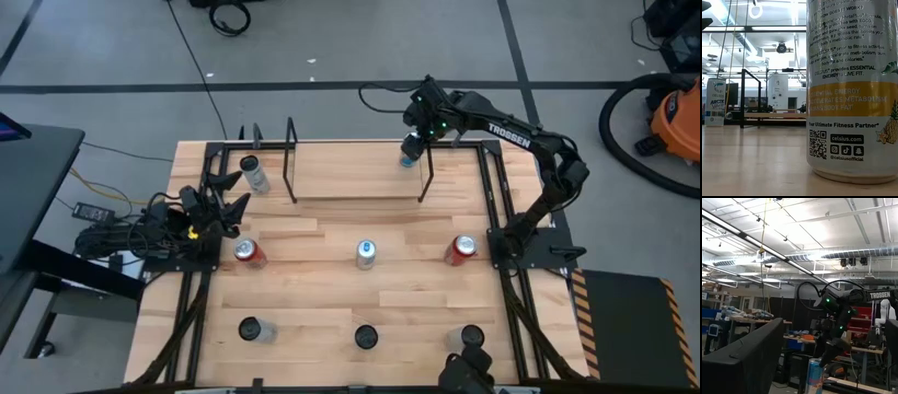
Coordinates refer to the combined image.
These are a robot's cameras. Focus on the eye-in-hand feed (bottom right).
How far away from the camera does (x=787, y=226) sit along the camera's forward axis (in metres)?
3.563

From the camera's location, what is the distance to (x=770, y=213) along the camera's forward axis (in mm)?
3283

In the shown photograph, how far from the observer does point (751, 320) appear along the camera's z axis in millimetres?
3706

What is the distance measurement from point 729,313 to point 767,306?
1458 millimetres

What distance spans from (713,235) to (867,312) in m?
3.920

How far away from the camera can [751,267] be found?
5445 mm

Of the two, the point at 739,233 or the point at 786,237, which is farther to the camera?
the point at 786,237

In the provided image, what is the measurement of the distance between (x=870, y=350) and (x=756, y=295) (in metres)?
3.782

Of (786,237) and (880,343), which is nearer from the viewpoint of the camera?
(880,343)

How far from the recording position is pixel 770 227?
12.098ft

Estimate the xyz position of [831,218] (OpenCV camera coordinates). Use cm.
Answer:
(54.7, -132.4, 296.3)

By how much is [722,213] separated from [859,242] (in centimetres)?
273.1

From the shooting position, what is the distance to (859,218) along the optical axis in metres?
2.962

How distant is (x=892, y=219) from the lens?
2.807m

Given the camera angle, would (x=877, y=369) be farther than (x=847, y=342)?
Yes

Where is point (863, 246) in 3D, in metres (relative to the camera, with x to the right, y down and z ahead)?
(1.290, -1.015, 3.453)

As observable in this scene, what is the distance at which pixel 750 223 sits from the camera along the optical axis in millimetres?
3631
